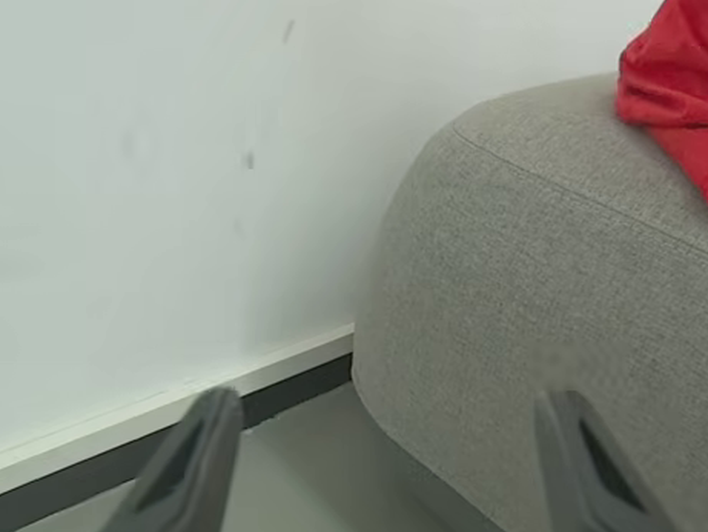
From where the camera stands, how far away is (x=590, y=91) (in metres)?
0.497

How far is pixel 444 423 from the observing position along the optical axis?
47.4 cm

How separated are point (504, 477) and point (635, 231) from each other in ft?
0.552

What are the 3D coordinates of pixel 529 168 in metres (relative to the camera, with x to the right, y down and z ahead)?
(0.101, -0.055, 0.433)

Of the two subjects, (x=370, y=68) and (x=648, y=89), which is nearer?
(x=648, y=89)

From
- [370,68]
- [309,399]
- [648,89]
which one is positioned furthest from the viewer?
[309,399]

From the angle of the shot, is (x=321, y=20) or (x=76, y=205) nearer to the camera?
(x=76, y=205)

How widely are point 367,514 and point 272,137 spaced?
0.305 m

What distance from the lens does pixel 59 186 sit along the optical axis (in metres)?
0.466

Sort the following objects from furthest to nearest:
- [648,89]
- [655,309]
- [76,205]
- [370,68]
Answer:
[370,68]
[76,205]
[648,89]
[655,309]

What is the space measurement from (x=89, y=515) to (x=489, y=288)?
353 millimetres

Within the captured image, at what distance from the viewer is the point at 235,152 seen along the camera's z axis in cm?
54.4

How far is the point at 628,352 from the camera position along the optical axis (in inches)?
14.74

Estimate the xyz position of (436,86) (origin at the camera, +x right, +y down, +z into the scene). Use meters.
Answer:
(0.072, -0.149, 0.653)

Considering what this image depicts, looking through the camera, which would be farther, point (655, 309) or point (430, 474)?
point (430, 474)

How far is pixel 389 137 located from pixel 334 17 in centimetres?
11.7

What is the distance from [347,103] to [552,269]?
0.254 metres

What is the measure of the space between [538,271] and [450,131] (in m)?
0.119

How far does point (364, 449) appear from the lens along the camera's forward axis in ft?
2.139

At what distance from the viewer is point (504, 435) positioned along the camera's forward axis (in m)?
0.438

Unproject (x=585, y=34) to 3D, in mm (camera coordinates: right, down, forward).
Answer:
(231, -226, 762)

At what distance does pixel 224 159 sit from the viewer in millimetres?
539

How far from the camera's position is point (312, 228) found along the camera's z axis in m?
0.624
